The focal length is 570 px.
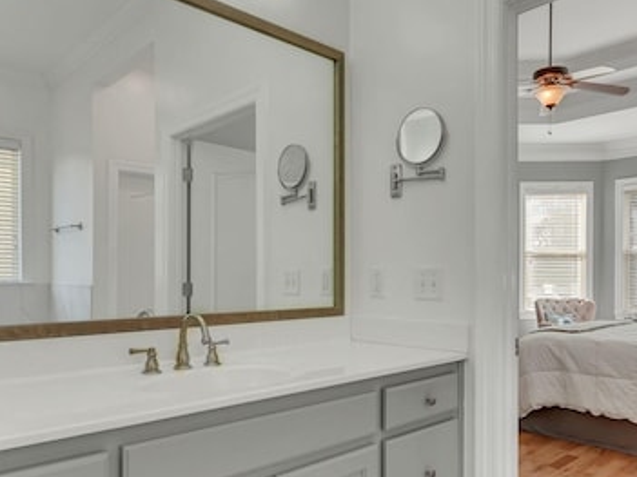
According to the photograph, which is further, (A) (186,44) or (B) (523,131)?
(B) (523,131)

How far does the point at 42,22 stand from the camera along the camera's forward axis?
5.35 feet

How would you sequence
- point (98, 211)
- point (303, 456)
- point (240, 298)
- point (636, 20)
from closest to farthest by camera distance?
point (303, 456) < point (98, 211) < point (240, 298) < point (636, 20)

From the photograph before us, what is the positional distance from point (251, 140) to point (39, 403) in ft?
3.93

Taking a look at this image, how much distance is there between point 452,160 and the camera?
1976 mm

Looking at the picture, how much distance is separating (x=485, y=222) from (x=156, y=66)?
1169mm

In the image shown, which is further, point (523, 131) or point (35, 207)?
point (523, 131)

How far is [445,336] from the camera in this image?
1.95 metres

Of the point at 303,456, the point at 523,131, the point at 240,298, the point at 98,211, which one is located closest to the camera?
the point at 303,456

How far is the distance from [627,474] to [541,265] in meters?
3.78

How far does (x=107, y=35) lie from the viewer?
5.81 ft

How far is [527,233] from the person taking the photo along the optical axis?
674cm

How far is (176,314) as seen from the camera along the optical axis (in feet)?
6.03

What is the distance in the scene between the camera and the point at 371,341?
2.21 meters

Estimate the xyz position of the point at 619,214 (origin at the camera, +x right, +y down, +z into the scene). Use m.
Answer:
(3.45, -0.26, 6.47)

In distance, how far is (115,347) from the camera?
1.68 meters

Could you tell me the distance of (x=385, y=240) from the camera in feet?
7.22

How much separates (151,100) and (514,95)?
1.17 meters

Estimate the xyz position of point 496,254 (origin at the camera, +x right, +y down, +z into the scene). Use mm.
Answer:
(574, 56, 1823)

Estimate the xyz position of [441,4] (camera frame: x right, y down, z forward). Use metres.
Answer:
(0.43, -0.81, 2.06)

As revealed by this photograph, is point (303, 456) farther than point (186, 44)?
No

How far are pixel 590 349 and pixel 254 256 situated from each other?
103 inches

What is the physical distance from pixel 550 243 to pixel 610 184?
951 millimetres
